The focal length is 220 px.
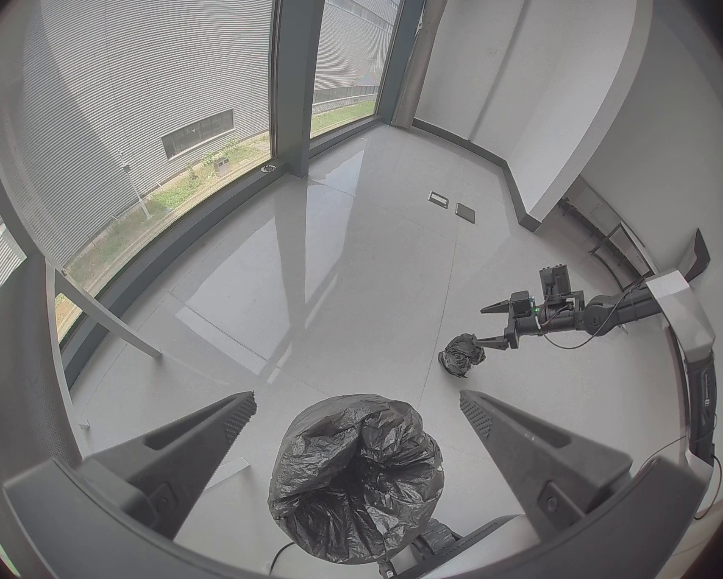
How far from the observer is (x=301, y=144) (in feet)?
2.777

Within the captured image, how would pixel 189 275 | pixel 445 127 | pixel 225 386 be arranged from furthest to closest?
pixel 445 127 > pixel 189 275 > pixel 225 386

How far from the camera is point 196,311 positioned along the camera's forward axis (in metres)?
0.526

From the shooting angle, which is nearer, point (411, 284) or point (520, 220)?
point (411, 284)

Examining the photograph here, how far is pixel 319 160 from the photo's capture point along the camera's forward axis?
111.3 cm

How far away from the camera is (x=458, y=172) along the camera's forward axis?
4.883 feet

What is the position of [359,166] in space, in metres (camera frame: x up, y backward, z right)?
(0.713, -1.166, -0.008)

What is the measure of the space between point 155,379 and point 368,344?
1.933ft

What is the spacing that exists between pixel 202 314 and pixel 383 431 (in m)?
0.555

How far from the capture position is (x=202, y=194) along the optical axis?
67.4 centimetres

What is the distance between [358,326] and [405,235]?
0.465 m

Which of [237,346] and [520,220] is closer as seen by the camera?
[237,346]

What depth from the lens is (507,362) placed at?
2.165 ft

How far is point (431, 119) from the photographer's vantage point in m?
1.889

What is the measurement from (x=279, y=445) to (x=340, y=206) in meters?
0.875

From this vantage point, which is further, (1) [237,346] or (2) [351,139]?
(2) [351,139]

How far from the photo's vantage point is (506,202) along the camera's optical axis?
1415mm

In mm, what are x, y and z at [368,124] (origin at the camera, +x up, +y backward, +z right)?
(1377, -1569, 73)

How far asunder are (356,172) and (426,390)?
109.4 cm

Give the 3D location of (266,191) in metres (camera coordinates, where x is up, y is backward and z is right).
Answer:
(0.432, -0.867, -0.417)

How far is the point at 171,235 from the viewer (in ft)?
1.845

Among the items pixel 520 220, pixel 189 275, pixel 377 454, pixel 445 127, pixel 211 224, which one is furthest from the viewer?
pixel 445 127

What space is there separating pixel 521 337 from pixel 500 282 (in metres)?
0.260
